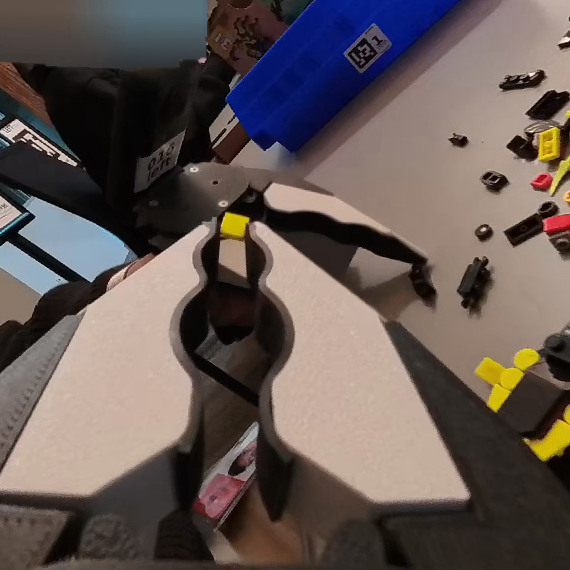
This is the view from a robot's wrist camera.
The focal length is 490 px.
Input: Taking depth into account, what's the distance between pixel x=252, y=101 and pixel x=97, y=214? Tell me briefly.
Output: They're about 75.6 cm apart.
Input: How much distance separates the camera from pixel x=252, y=101? Tell me briefly.
Output: About 52.4 cm from the camera.
Input: Let me know the depth of pixel x=399, y=227. Tell me briefly.
Output: The camera is 32.3 cm from pixel x=399, y=227.
Input: Which of pixel x=417, y=430 or pixel x=512, y=403 is the shorter distance from the camera? Tell me briefly.
Output: That's pixel x=417, y=430.
